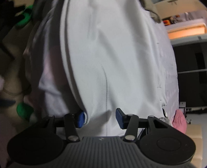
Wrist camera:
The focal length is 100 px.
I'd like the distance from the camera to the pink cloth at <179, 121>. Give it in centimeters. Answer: 70.2 centimeters
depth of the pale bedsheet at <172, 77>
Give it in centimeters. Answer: 79.4 centimeters
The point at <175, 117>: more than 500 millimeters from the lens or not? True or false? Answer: true
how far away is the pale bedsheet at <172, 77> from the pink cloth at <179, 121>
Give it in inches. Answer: 18.5 inches
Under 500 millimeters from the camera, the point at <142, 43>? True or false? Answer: true
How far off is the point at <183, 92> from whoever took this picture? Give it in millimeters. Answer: 1768 millimeters
